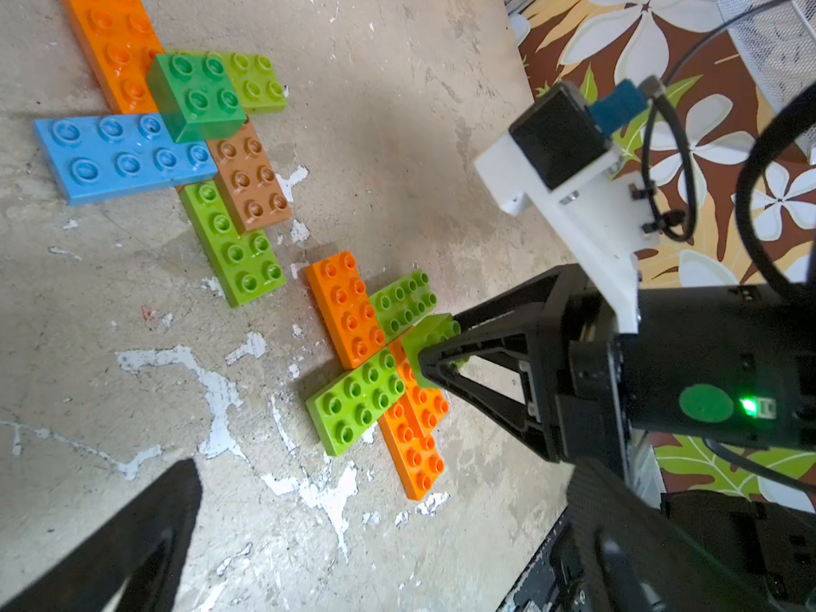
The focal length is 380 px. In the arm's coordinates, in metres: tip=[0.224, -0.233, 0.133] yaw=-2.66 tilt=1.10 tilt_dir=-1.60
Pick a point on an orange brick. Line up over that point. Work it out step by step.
Orange brick: at (106, 12)
Spot straight below the gripper: (204, 467)
Error right in the image ≈ -0.088 m
Error up in the image ≈ 0.180 m
Image right, in the arm's axes = (cos(yaw), sin(yaw)) = (cos(-2.66), sin(-2.66)) = (-0.886, -0.463)
Image up, in the arm's axes = (-sin(yaw), cos(yaw)) = (0.463, -0.886)
Move = error right × image right + error up × image up = -0.088 × (-0.886, -0.463) + 0.180 × (0.463, -0.886) = (0.161, -0.119) m
New position = tip + move = (0.224, -0.233) + (0.161, -0.119) = (0.385, -0.352) m
Distance to move = √(0.161² + (-0.119)²) = 0.200 m
Lined up before moving (within 0.02 m)? 0.200 ≥ 0.02, so no
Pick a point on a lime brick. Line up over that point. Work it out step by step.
Lime brick: at (241, 254)
Spot straight below the gripper: (204, 467)
Error right in the image ≈ -0.005 m, after correcting for the viewing angle (in raw pixels, the point is right of the landing spot)
Error up in the image ≈ 0.095 m
Image right, in the arm's axes = (cos(yaw), sin(yaw)) = (cos(-2.66), sin(-2.66)) = (-0.886, -0.463)
Image up, in the arm's axes = (-sin(yaw), cos(yaw)) = (0.463, -0.886)
Move = error right × image right + error up × image up = -0.005 × (-0.886, -0.463) + 0.095 × (0.463, -0.886) = (0.048, -0.082) m
New position = tip + move = (0.224, -0.233) + (0.048, -0.082) = (0.272, -0.315) m
Distance to move = √(0.048² + (-0.082)²) = 0.095 m
Lined up before moving (within 0.02 m)? 0.095 ≥ 0.02, so no
